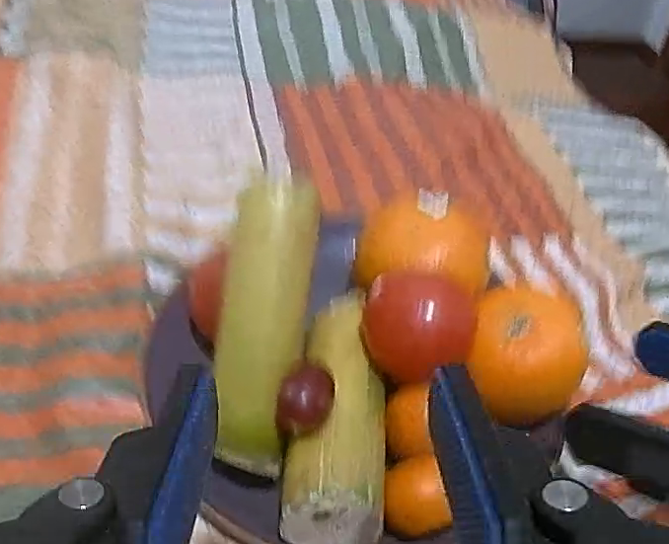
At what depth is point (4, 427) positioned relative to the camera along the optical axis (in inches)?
9.10

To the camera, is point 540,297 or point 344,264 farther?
point 344,264

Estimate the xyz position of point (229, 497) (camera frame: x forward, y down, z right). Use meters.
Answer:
(0.221, 0.087, -0.040)

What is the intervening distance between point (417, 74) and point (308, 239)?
11.51 inches

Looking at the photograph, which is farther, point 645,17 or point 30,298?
point 645,17

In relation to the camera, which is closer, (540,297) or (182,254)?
(540,297)

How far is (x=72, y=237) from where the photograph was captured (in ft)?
0.986

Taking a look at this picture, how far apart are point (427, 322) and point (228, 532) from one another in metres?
0.113

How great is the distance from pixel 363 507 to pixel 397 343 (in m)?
0.067

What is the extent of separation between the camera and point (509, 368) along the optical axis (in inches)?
9.49

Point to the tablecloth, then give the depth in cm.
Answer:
(49, 201), 31.3 cm

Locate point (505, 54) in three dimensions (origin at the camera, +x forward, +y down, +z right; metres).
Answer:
(0.536, -0.205, 0.164)

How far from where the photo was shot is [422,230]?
0.904 feet

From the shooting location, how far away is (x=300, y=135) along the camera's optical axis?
0.391 m

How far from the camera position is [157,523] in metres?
0.077

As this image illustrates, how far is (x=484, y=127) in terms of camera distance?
0.422m

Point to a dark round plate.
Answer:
(178,378)

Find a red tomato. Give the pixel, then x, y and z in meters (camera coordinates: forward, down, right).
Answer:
[417,325], at (0.231, 0.021, 0.032)

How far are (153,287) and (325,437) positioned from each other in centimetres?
12.3

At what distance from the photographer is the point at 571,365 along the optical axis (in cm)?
24.2
